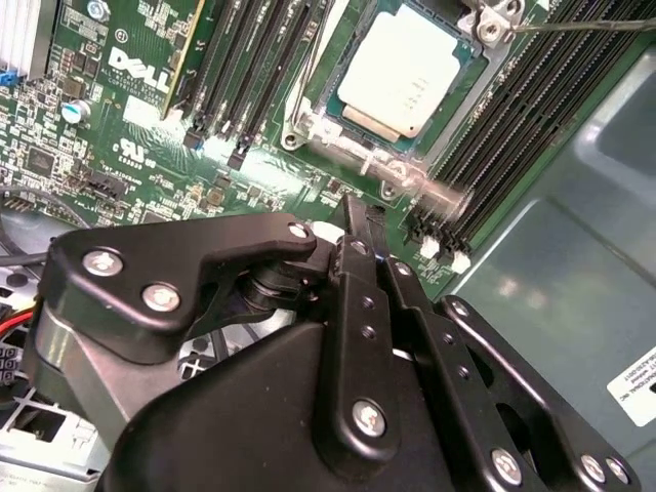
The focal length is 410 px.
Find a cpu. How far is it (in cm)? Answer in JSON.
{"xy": [405, 72], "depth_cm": 17.1}
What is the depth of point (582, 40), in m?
0.172
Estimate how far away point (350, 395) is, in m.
0.066
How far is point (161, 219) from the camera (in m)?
0.213
